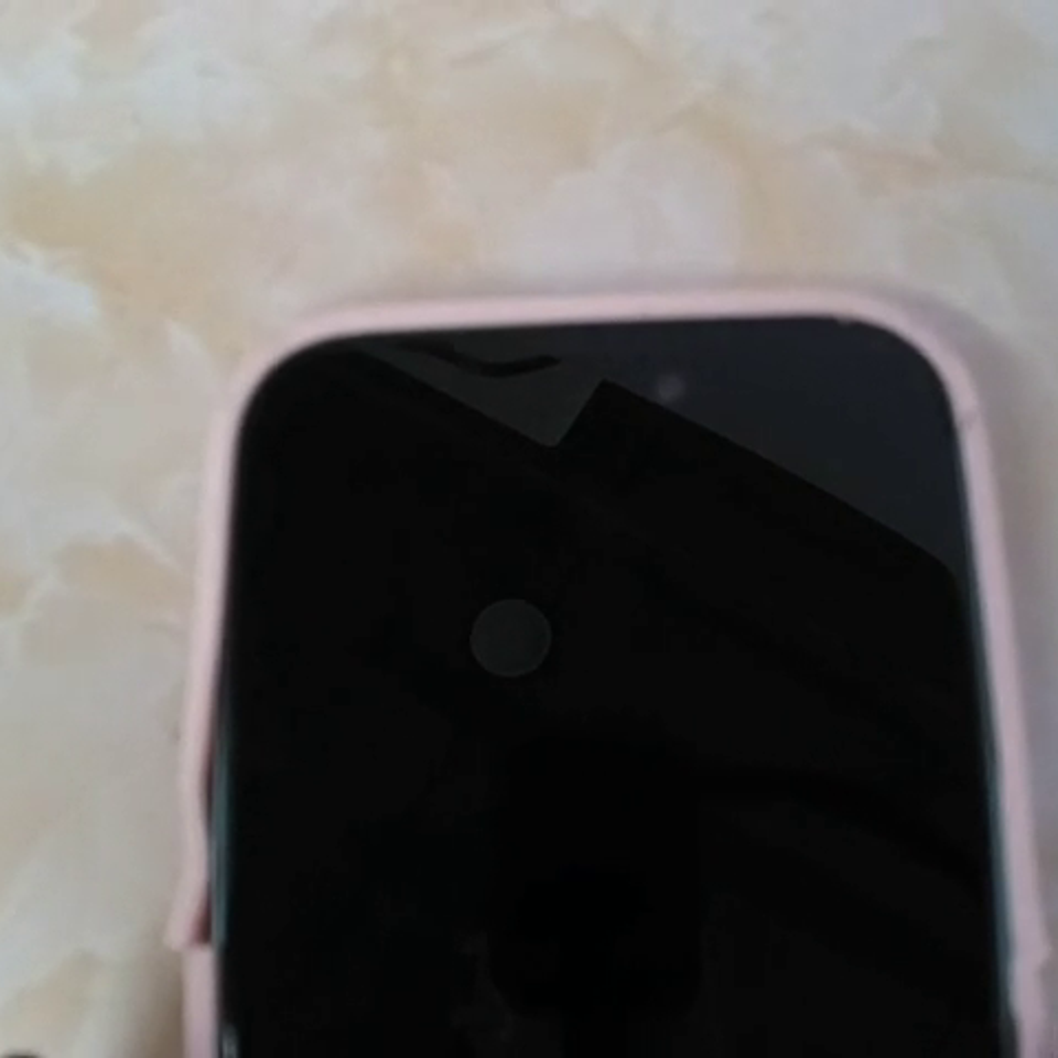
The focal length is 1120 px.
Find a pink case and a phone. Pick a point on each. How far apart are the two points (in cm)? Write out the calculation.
Pink case: pixel (948, 340), depth ≈ 12.0 cm
Phone: pixel (607, 704), depth ≈ 10.4 cm
Difference in the image plane ≈ 5.4 cm
Depth difference = 12.0 - 10.4 = 1.6 cm
Distance = √(difference in the image plane² + depth difference²) = √(5.4² + 1.6²) = 5.6 cm
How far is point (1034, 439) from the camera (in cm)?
11.7
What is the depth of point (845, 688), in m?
0.104
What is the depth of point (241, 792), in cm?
10.4
